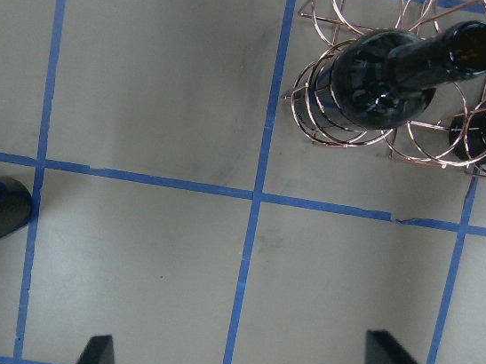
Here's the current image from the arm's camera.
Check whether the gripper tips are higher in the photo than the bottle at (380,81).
No.

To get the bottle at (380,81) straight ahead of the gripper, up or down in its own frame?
Up.

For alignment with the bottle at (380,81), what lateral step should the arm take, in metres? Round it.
0.10 m right.

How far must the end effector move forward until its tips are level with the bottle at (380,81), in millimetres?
125 mm.

